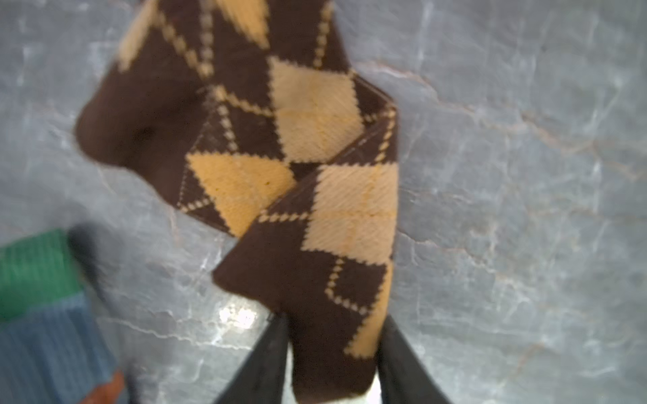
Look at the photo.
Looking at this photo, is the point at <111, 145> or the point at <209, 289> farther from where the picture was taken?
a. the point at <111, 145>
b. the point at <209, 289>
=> b.
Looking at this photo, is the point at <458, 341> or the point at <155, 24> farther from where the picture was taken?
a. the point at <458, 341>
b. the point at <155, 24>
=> a.
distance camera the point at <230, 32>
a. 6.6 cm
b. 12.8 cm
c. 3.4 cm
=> a.
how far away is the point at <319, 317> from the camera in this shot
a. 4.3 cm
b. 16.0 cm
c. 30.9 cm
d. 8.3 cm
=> d.
